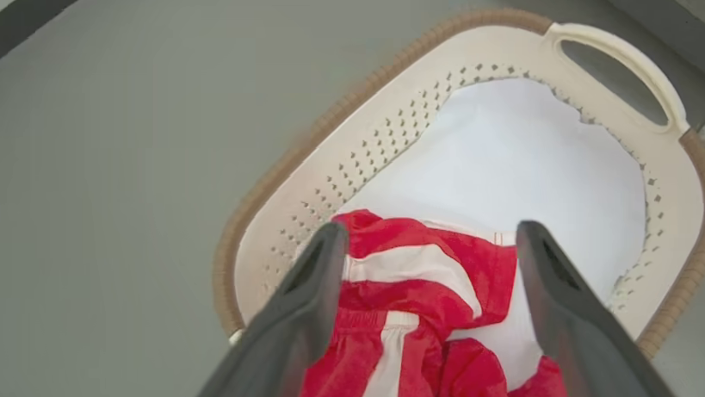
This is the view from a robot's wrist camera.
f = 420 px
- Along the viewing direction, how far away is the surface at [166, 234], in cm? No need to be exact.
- 44 cm
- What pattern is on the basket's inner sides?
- The inner sides have rows of small holes.
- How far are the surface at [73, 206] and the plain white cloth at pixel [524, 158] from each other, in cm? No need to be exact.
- 45 cm
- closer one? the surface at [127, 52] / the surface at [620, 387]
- the surface at [620, 387]
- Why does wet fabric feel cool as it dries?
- Evaporating water takes heat away from the fabric and your skin.
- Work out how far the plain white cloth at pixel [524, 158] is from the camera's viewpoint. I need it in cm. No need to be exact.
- 34 cm
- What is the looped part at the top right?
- A basket handle
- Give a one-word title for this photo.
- Laundry
